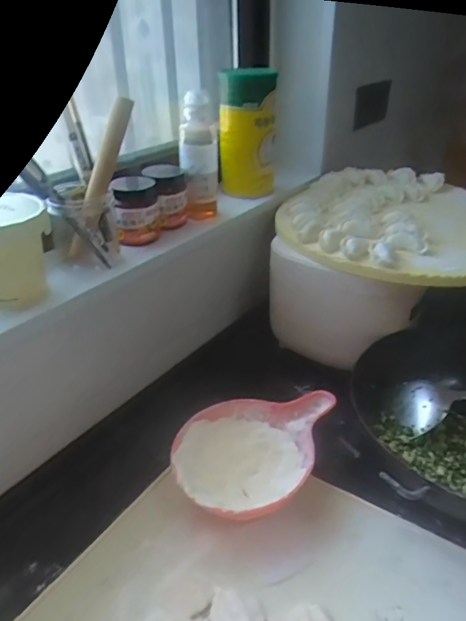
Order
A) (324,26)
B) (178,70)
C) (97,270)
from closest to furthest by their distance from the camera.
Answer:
(97,270) < (324,26) < (178,70)

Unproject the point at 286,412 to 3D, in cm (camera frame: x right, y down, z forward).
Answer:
(7.1, 13.6, 65.5)

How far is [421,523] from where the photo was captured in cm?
56.9

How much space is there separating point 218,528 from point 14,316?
33.9cm

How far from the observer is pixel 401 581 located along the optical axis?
1.671 ft

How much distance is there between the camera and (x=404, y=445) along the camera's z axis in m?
0.636

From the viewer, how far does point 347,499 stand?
0.601 meters

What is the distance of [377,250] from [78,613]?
0.555 meters

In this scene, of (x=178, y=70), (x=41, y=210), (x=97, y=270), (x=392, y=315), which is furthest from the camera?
(x=178, y=70)

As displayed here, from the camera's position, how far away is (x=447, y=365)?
730 mm

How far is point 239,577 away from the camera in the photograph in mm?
515

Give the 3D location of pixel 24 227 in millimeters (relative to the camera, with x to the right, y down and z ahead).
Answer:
(-221, -88, 517)

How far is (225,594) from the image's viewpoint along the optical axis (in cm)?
50.0

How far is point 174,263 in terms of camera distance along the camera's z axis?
2.728 feet

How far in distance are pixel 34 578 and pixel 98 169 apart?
2.248ft

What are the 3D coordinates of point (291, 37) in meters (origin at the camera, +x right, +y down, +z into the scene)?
(0.107, -0.500, 0.894)

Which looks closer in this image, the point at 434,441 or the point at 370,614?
the point at 370,614

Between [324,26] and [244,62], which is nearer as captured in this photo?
[324,26]

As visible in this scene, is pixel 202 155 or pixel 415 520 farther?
pixel 202 155

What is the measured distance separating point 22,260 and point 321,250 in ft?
1.302

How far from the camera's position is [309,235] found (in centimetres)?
73.4

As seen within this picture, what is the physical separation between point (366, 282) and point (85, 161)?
41.6cm

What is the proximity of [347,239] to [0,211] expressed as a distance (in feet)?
1.453
